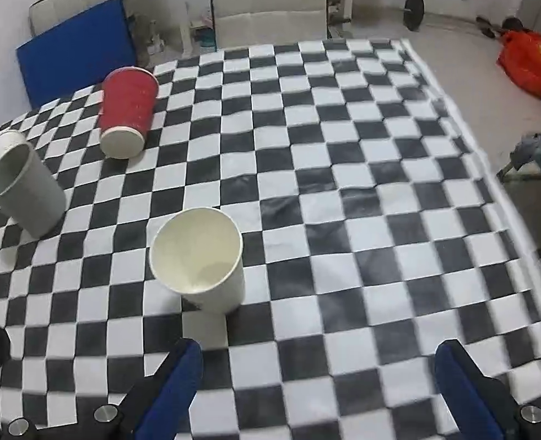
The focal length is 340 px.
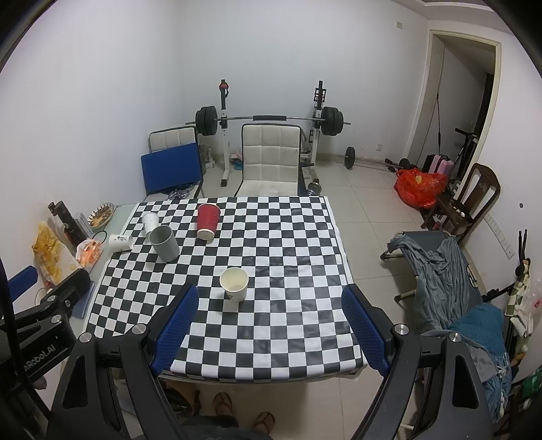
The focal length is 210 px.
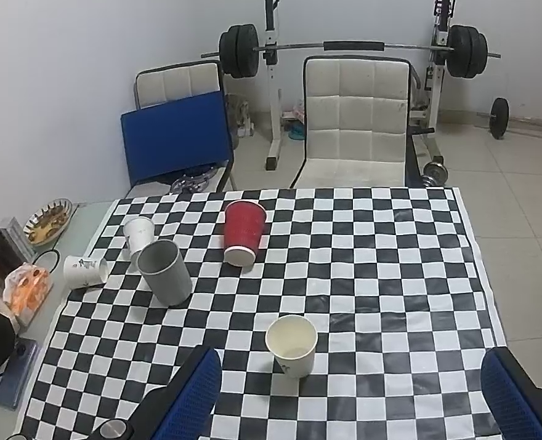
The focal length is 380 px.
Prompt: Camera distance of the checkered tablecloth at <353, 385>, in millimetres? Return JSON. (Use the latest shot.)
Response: {"answer_mm": 571}

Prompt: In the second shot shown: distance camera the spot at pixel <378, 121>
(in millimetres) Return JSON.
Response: {"answer_mm": 2339}

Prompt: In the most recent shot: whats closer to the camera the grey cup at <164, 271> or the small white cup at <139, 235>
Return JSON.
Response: {"answer": "grey cup"}

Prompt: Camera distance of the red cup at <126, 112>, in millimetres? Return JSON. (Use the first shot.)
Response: {"answer_mm": 433}

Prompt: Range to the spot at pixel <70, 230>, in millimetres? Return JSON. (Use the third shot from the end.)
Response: {"answer_mm": 411}

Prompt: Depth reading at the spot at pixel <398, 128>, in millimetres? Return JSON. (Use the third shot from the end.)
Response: {"answer_mm": 459}

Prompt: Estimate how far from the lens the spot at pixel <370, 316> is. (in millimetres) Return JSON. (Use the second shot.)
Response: {"answer_mm": 89}

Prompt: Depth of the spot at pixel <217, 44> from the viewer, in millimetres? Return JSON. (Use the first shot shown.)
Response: {"answer_mm": 1197}

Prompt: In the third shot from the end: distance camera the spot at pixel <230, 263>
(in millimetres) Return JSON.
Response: {"answer_mm": 354}

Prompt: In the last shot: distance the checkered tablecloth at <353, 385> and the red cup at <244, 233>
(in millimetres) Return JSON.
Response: {"answer_mm": 373}

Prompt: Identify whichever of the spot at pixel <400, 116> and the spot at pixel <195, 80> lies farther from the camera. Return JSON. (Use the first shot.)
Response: {"answer": "spot at pixel <195, 80>"}

